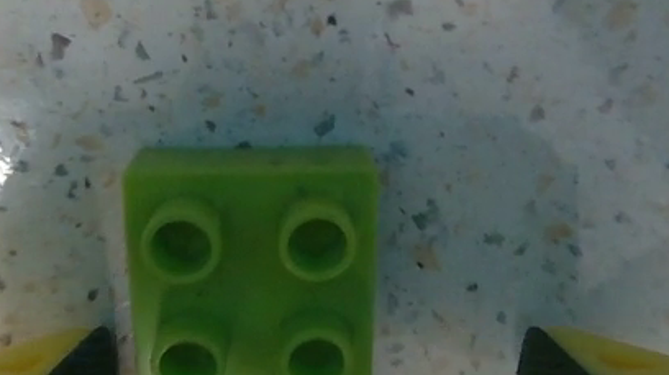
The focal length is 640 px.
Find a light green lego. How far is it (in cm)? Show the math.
Position in the image: (248, 239)
Edge pixels: (135, 328), (371, 328)
Apparent size = 371 - 135 = 236 px
True size ≈ 3.1 cm
Distance from the camera = focal length * true size / apparent size = 640 * 3.1 / 236 = 8.4 cm
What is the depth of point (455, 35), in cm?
8.4
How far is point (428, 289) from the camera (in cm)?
9.4
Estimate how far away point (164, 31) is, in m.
0.082
